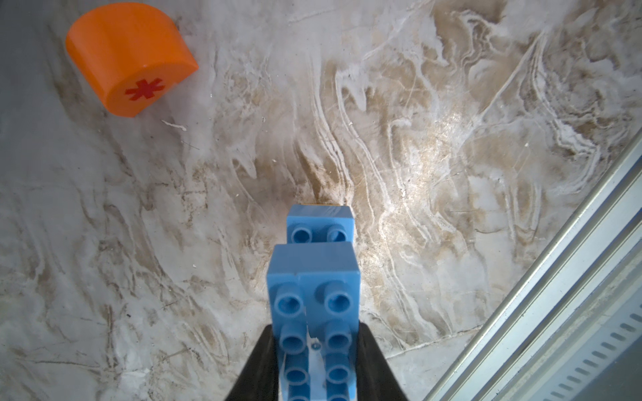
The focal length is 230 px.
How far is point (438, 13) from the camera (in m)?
0.143
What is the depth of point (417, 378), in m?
0.231
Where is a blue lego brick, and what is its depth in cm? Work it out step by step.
Location: (317, 223)
Edges: (287, 224), (354, 222)
Apparent size = sqrt((354 - 287)^2 + (224 - 222)^2) = 67 px
Real size: about 3.1 cm
Depth = focal length * real size / apparent size = 230 * 3.1 / 67 = 10.6 cm
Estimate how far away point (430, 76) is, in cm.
15.3
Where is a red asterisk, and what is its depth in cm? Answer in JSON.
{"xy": [145, 88], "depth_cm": 14.3}
